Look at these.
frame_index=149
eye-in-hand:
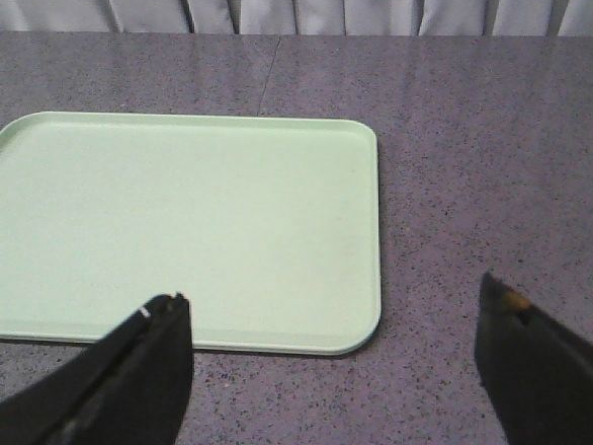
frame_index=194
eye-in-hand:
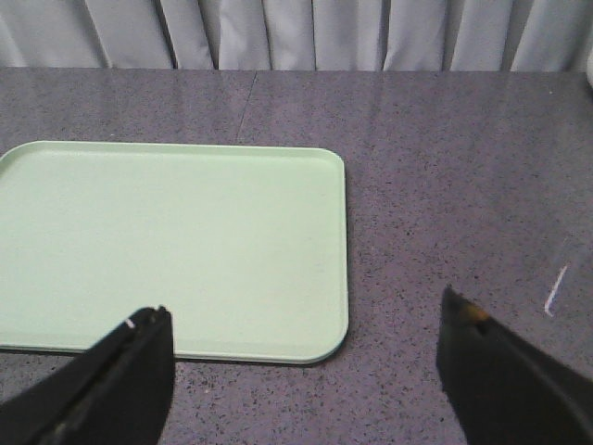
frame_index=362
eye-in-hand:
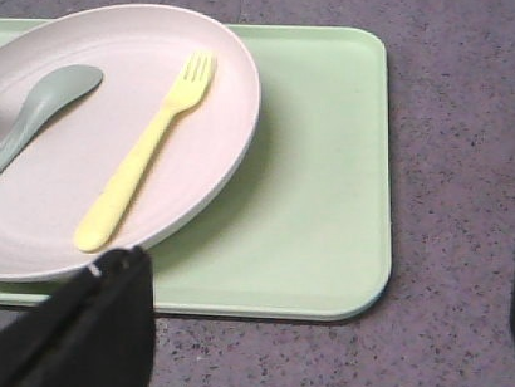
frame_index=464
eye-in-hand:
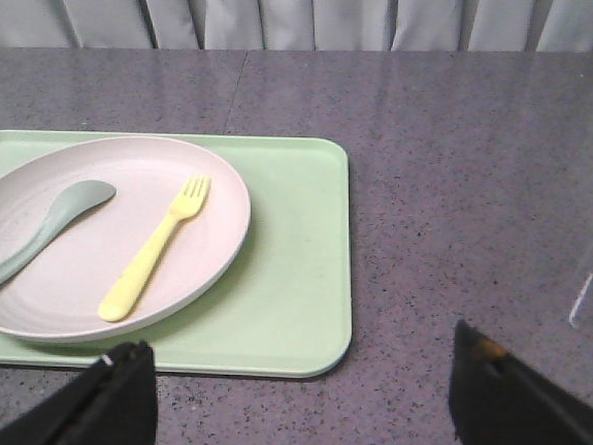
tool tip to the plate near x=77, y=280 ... 31.2cm
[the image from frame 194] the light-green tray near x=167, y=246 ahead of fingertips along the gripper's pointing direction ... 27.5cm
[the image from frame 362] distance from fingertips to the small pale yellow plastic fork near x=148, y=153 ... 31.6cm
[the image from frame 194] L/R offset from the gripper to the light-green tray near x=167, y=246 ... left 11.9cm
